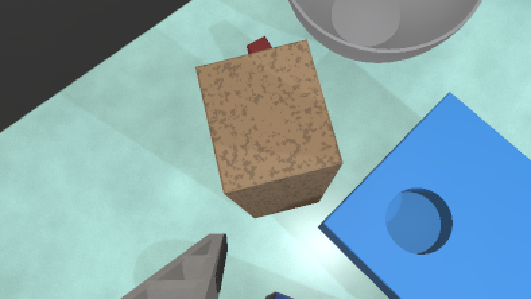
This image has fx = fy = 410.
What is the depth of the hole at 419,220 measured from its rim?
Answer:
around 17 mm
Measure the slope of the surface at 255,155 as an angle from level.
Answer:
around 0°
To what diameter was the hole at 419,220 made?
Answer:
around 34 mm
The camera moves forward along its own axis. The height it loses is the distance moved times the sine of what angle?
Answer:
around 76°
